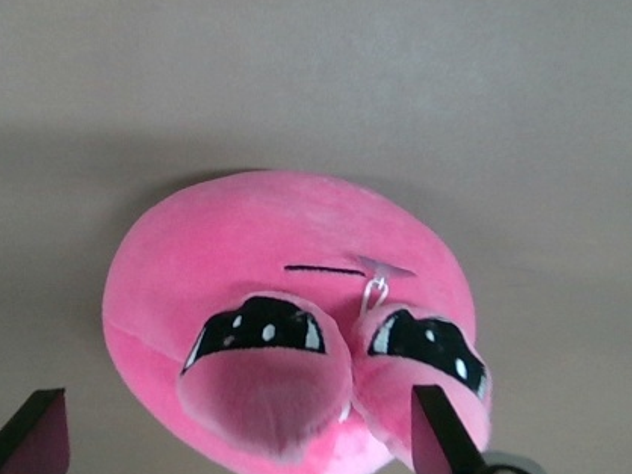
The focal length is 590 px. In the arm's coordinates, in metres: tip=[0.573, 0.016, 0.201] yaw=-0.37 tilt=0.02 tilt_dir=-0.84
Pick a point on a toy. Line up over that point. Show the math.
Toy: at (275, 258)
Where the gripper would land: (242, 363)
Offset right in the picture ≈ 0.012 m
Offset up in the picture ≈ 0.020 m
Picture right, in the arm's axes = (cos(yaw), sin(yaw)) = (cos(-0.37), sin(-0.37)) = (0.932, -0.362)
Picture up, in the arm's axes = (-sin(yaw), cos(yaw)) = (0.362, 0.932)
Move = offset right · picture right + offset up · picture up = 0.012 · (0.932, -0.362) + 0.020 · (0.362, 0.932) = (0.018, 0.014) m
Goal = tip + move = (0.573, 0.016) + (0.018, 0.014) = (0.591, 0.030) m
Distance to move = √(0.018² + 0.014²) = 0.023 m
Lined up before moving (within 0.02 m)? 0.023 ≥ 0.02, so no
